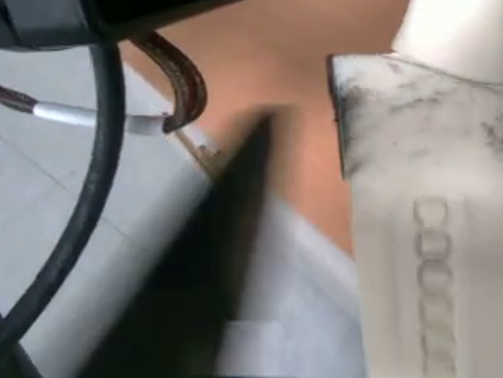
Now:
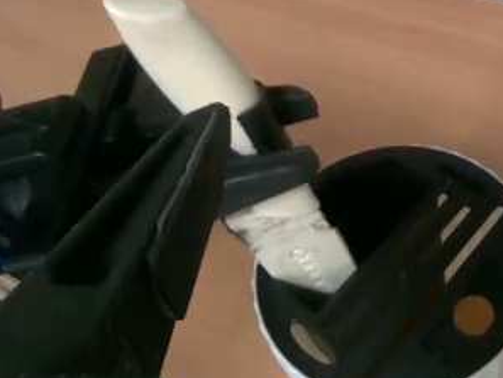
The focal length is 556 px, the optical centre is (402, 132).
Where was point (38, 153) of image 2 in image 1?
moved
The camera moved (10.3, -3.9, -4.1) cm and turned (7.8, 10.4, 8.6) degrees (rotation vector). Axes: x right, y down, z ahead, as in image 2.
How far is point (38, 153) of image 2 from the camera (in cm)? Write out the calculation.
Same point in image 1: it moved, so can't triangulate
Estimated depth ≈ 23.9 cm
